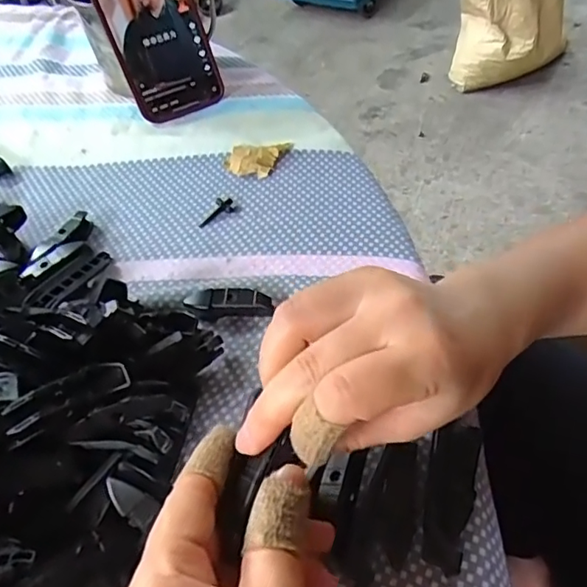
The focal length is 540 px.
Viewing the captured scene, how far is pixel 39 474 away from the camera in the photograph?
0.256 m

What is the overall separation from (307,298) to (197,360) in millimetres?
127

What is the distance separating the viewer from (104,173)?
439 mm

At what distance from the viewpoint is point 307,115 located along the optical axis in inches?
17.84

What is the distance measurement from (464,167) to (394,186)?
21.6cm

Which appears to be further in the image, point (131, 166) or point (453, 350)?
point (131, 166)

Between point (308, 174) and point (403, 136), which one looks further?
point (403, 136)

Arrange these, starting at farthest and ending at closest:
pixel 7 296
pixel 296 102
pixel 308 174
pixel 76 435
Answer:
1. pixel 296 102
2. pixel 308 174
3. pixel 7 296
4. pixel 76 435

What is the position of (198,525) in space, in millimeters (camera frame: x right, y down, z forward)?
(-32, 79, 194)

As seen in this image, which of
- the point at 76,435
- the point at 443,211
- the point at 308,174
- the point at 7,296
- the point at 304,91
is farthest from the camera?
the point at 304,91

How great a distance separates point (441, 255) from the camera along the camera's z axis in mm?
1363

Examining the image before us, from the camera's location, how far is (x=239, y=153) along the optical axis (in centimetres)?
41.8

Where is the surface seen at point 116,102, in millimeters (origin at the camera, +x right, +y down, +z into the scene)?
(-166, -181, 508)

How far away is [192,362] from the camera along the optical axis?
314 mm

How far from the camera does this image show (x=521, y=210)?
141.1 centimetres

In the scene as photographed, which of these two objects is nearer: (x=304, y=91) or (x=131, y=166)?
(x=131, y=166)

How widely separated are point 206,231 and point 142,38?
0.623 feet

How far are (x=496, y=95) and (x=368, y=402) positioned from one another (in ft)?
5.928

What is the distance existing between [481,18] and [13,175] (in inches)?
67.70

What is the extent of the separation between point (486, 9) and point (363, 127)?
544 mm

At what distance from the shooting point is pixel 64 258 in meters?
0.360

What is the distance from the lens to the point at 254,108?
0.470 metres

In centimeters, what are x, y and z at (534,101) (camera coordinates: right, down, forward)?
(78.2, -62.3, 166.1)
